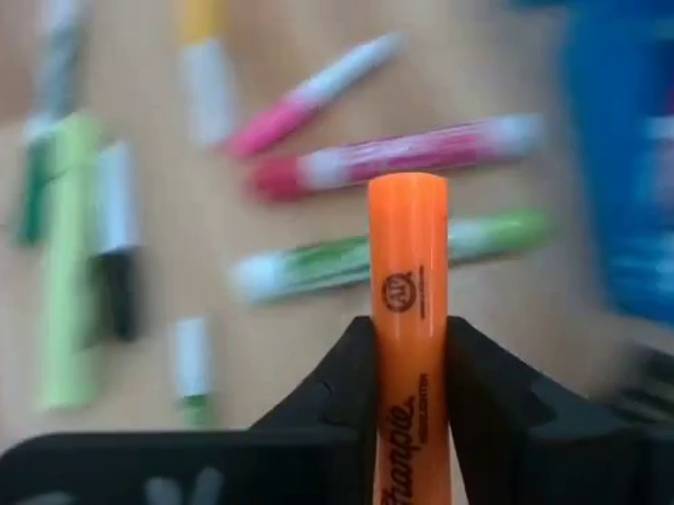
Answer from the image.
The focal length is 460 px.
i need the depth for the point at (204, 41)
In mm, please.
=> About 221 millimetres
What's the depth of the point at (517, 421) in this frame? In mm, please.
=> About 59 millimetres
Q: distance between the point at (517, 421) and the point at (118, 103)? In mm, please.
=> About 223 millimetres
Next, the distance between the point at (31, 230) and the point at (377, 219). In mm, please.
=> About 173 millimetres
How much distance separates the camera from the point at (656, 206)? In mm, please.
=> About 179 millimetres
quick check: the point at (205, 147) or the point at (377, 219) closer to cam?
=> The point at (377, 219)
Distance from the point at (204, 41) to the point at (656, 206)? In mm, please.
=> About 215 millimetres
